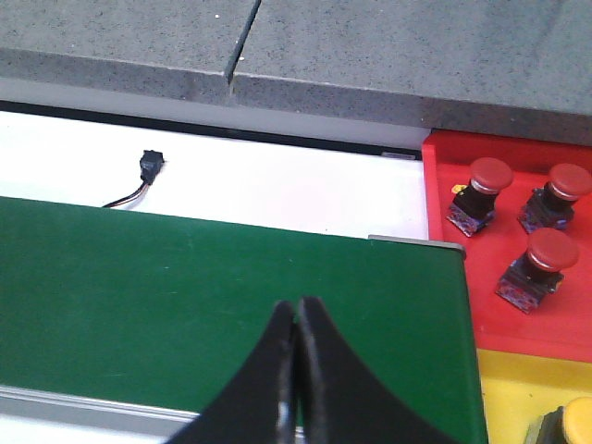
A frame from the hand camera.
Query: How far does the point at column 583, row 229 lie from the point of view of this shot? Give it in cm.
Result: 46.5
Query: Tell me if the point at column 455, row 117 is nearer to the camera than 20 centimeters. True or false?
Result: False
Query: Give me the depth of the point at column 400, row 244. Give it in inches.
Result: 14.4
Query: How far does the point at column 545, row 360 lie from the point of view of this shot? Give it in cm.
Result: 35.6
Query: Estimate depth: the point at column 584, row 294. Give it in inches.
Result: 16.5
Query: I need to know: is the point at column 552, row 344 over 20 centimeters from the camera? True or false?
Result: True
